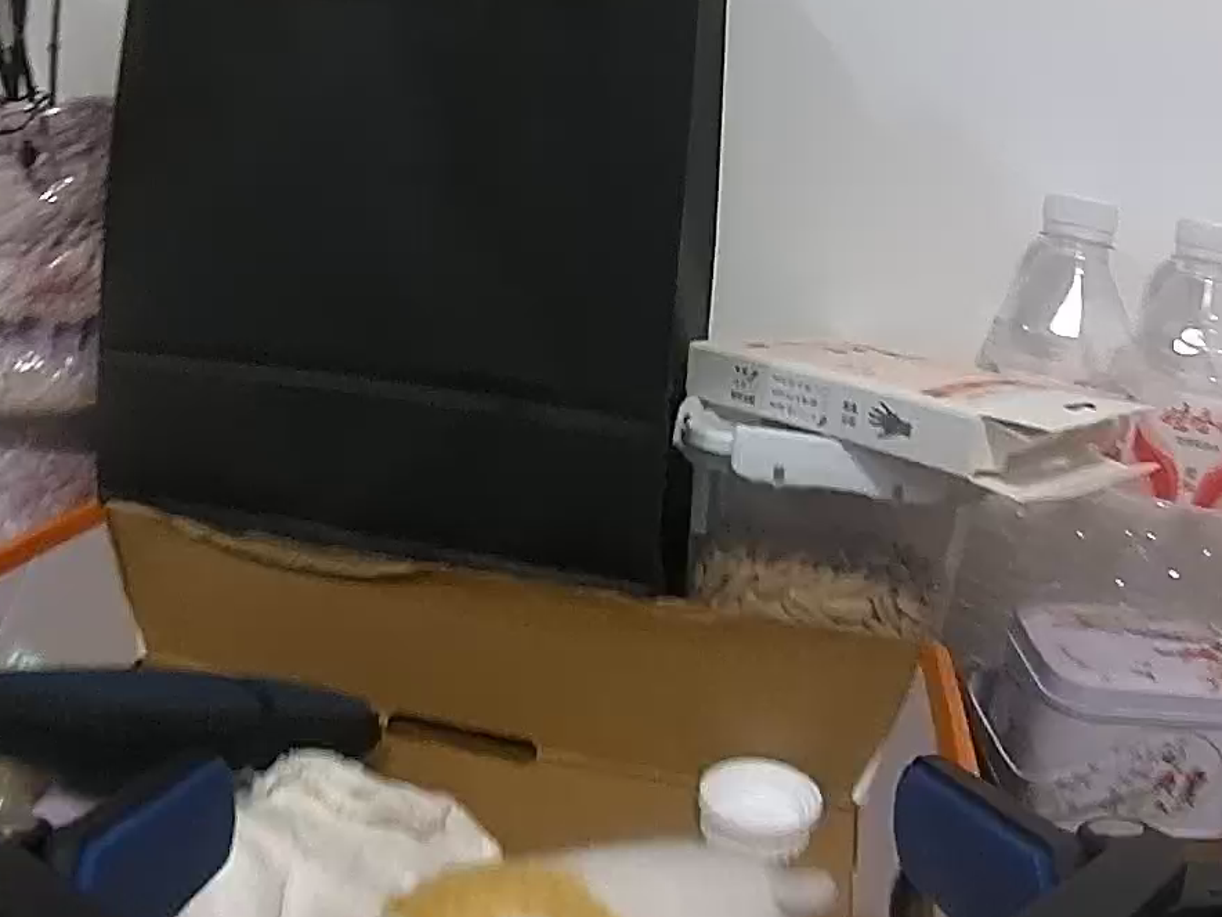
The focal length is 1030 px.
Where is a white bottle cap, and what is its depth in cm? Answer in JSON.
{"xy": [754, 804], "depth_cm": 32.3}
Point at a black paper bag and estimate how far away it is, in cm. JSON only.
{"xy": [415, 205], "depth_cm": 36.3}
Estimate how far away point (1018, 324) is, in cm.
40.8
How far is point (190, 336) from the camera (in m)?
0.402
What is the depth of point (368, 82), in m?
0.356
